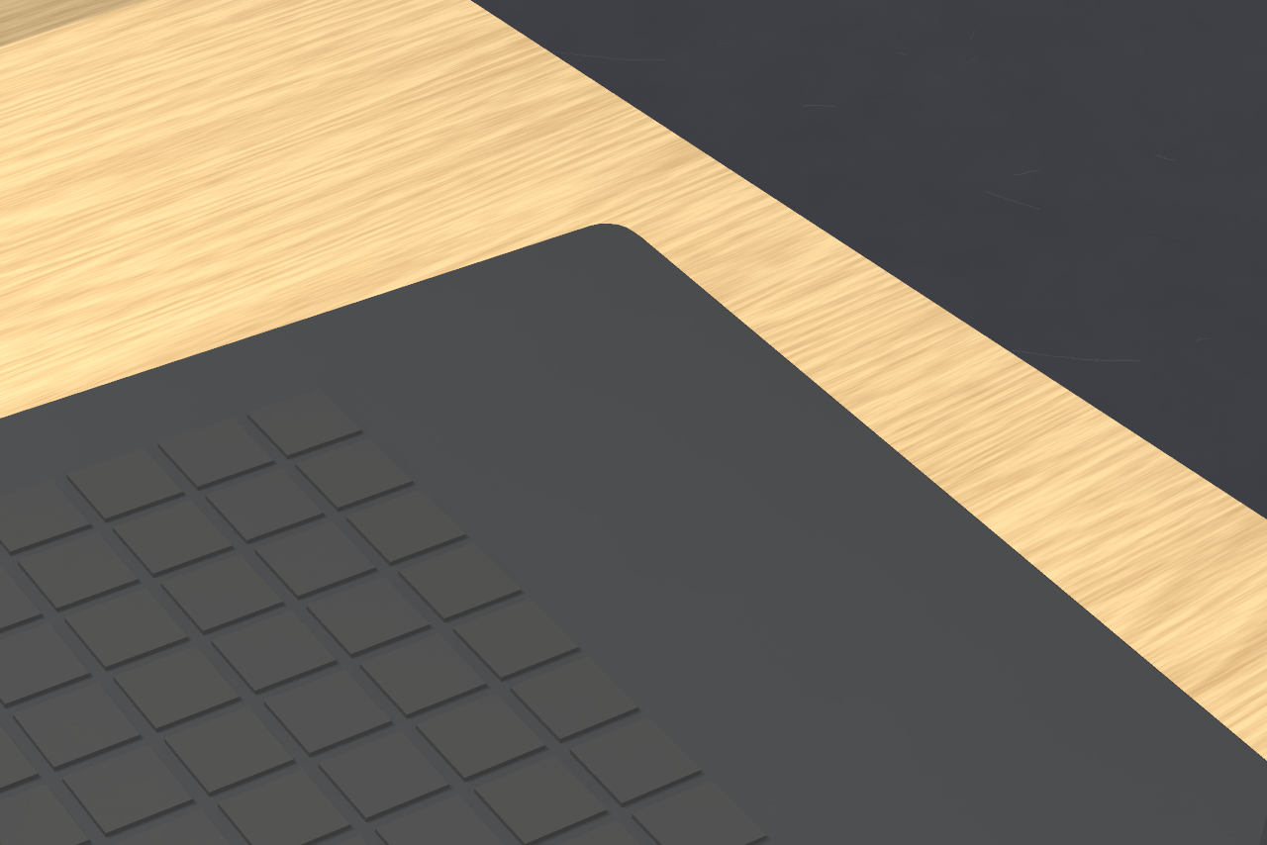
> If I drew a straight line from the surface at (1021, 641) to the surface at (14, 608), how long would it be?
17.8 cm
> distance from camera to the surface at (661, 755)?
58.5 cm
> How far away does the surface at (14, 608) sit from the point where this was shot?
61.1 cm
> In this photo, does the surface at (561, 169) lie less than 100 cm from the point the shot was taken from?
yes
